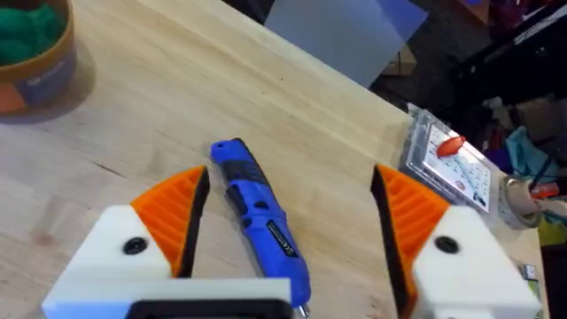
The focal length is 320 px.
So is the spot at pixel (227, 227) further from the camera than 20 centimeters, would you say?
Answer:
Yes
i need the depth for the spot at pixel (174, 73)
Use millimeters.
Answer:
About 427 millimeters
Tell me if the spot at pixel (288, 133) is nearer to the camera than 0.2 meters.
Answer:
No
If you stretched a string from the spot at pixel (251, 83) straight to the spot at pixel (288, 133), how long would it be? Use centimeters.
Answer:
About 9.2 centimeters
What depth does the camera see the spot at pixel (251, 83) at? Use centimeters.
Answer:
About 47.6 centimeters
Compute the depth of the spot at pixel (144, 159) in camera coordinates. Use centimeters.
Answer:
About 37.0 centimeters
